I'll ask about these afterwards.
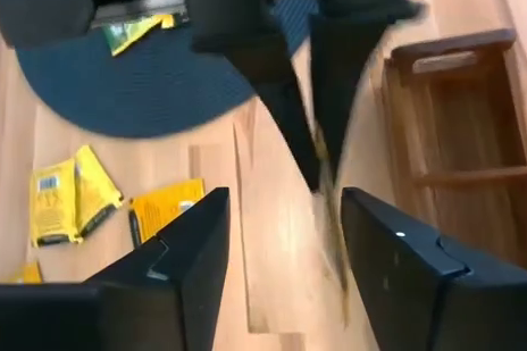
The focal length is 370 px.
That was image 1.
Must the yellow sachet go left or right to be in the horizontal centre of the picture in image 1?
Right.
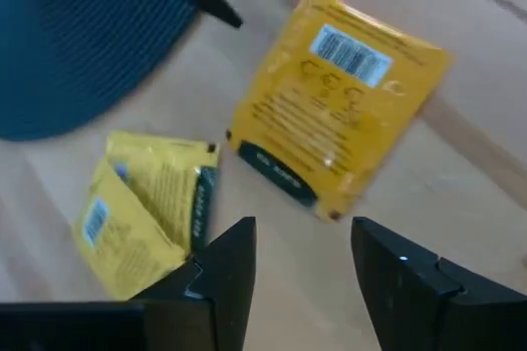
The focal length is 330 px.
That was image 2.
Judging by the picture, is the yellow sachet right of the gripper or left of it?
Right.
